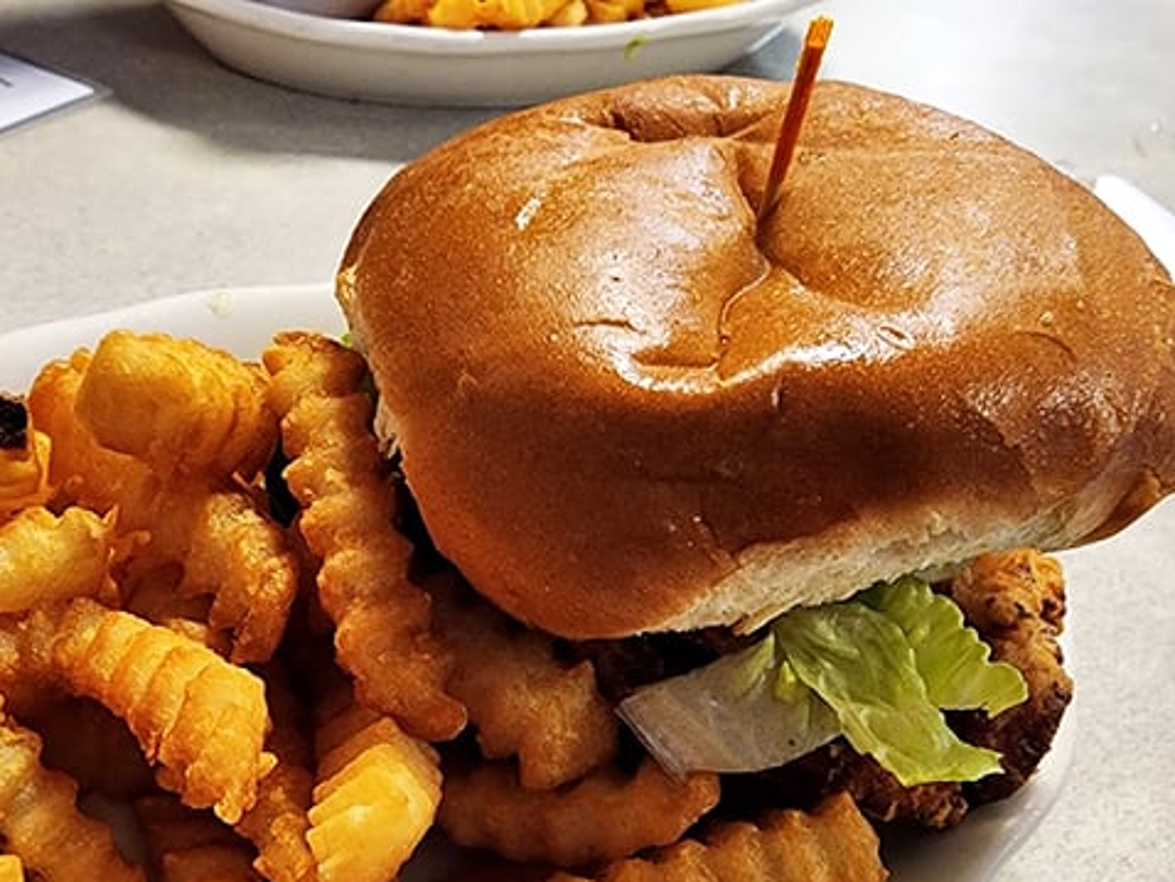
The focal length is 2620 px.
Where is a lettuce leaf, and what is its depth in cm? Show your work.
Position in the image: (837, 691)
Edges: (625, 716), (1013, 671)
Span in the image = sqrt((1013 - 625)^2 + (716 - 671)^2) = 391 px
Physical span ≈ 5.6 cm
Distance from the camera = focal length * physical span / span in the image = 2620 * 5.6 / 391 = 37.5 cm
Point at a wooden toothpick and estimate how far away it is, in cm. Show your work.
Position in the image: (795, 109)
Edges: (760, 219), (824, 18)
Span in the image = sqrt((824 - 760)^2 + (219 - 18)^2) = 211 px
Physical span ≈ 3.0 cm
Distance from the camera = focal length * physical span / span in the image = 2620 * 3.0 / 211 = 37.3 cm
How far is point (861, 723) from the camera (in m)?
0.368
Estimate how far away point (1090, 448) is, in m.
0.356
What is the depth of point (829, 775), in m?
0.381
